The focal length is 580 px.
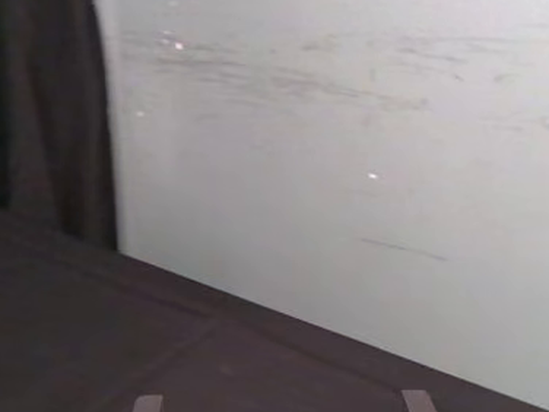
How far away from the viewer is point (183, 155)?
2.977 feet

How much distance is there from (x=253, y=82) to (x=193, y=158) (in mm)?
166

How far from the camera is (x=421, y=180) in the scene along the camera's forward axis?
713 mm

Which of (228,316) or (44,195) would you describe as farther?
(44,195)

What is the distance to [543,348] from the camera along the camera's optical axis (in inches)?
27.11

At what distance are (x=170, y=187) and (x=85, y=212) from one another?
153mm

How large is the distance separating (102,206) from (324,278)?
399mm

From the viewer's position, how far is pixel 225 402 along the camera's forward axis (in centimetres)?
39.3

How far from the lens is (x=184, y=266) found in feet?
3.208

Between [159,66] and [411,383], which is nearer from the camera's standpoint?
[411,383]

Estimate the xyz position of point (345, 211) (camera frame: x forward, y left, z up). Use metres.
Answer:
(0.781, -0.094, -0.008)

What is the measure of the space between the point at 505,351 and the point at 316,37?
45.6 cm

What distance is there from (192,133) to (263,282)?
255 mm

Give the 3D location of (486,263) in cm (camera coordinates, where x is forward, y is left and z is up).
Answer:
(69.7, -25.3, -7.0)

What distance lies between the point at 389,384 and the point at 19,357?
282 mm

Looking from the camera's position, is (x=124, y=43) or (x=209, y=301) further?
(x=124, y=43)

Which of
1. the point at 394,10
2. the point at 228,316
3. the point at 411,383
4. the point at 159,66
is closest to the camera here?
the point at 411,383

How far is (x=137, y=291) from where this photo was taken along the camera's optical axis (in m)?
0.533

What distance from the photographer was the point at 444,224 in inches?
28.03

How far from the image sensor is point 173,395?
0.398m

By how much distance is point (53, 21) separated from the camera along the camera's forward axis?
0.851 m

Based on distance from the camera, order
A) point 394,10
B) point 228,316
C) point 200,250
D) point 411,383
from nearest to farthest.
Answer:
point 411,383 → point 228,316 → point 394,10 → point 200,250

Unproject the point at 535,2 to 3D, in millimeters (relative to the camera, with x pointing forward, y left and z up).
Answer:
(600, -262, 205)
